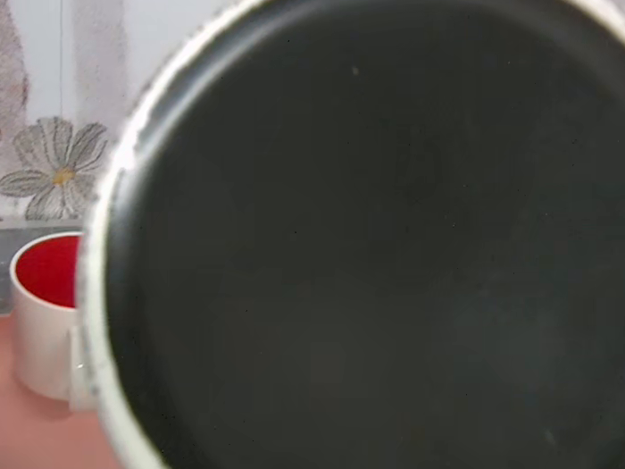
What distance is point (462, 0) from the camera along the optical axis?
0.252ft

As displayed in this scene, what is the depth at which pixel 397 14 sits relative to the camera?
0.257 ft

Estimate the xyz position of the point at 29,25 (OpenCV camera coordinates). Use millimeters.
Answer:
(-232, -163, 573)

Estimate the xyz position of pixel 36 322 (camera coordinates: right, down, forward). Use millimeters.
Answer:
(-166, 53, 404)

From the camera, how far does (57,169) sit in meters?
0.639

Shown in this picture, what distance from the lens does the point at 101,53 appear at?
0.609m

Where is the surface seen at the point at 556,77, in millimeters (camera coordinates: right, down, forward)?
(31, -18, 72)

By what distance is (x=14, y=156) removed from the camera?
617 mm

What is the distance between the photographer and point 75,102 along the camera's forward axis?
619 mm

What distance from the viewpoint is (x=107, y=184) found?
8.0 centimetres

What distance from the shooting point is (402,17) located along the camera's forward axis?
0.257 feet

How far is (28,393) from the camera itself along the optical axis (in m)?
0.440
